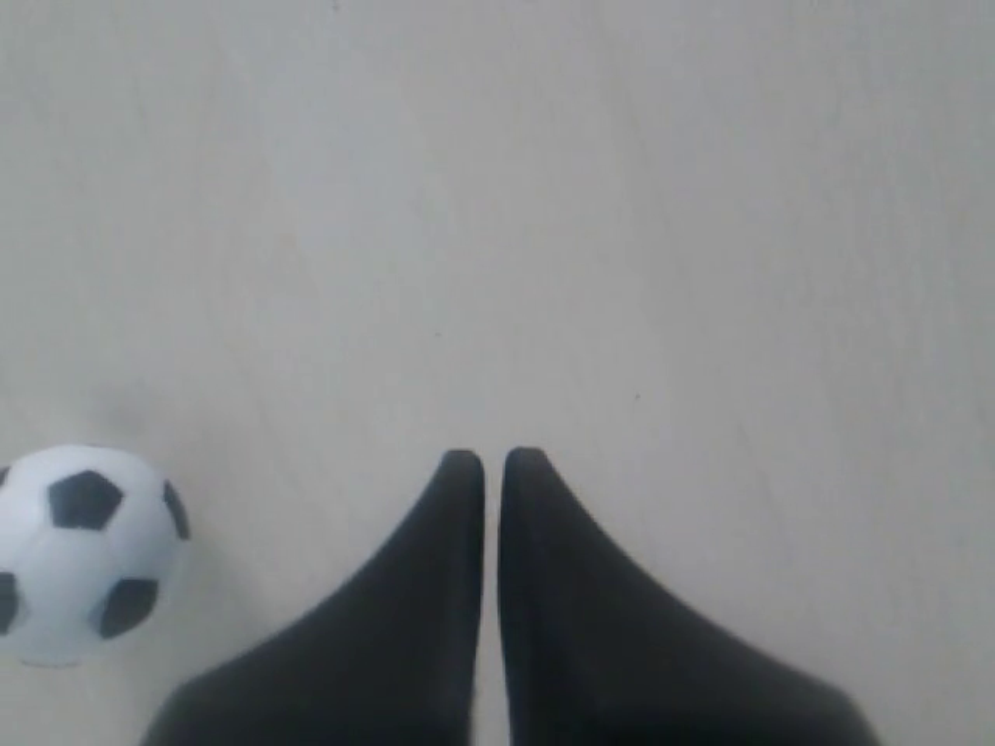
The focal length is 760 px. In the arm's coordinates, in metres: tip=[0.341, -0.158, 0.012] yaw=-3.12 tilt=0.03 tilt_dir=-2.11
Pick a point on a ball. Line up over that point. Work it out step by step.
Ball: pixel (95, 529)
Spot straight below the gripper: (501, 454)
Offset right in the picture ≈ -0.061 m
Offset up in the picture ≈ 0.005 m (measured parallel to the ground, though from here the point appears below the landing spot)
Picture right, in the arm's axes = (cos(yaw), sin(yaw)) = (cos(-3.12), sin(-3.12)) = (-1.000, -0.022)
Picture up, in the arm's axes = (-sin(yaw), cos(yaw)) = (0.022, -1.000)
Move = offset right · picture right + offset up · picture up = -0.061 · (-1.000, -0.022) + 0.005 · (0.022, -1.000) = (0.061, -0.004) m
Goal = tip + move = (0.341, -0.158) + (0.061, -0.004) = (0.402, -0.162) m
Length of the move = √(0.061² + (-0.004)²) = 0.061 m
Lined up before moving (within 0.02 m)? 0.061 ≥ 0.02, so no
